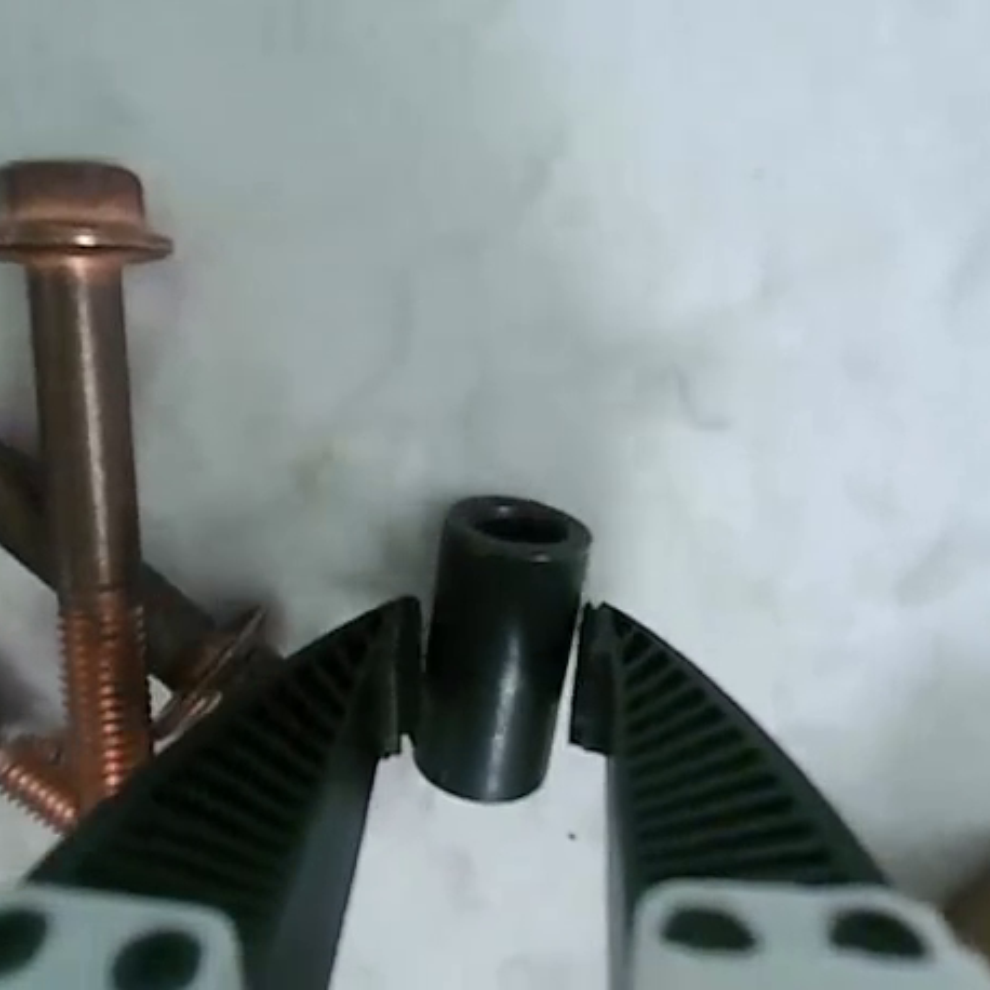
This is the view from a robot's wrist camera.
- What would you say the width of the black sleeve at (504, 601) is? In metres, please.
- Best guess: 0.018 m.
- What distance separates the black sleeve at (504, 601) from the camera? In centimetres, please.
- Around 11.9 cm.
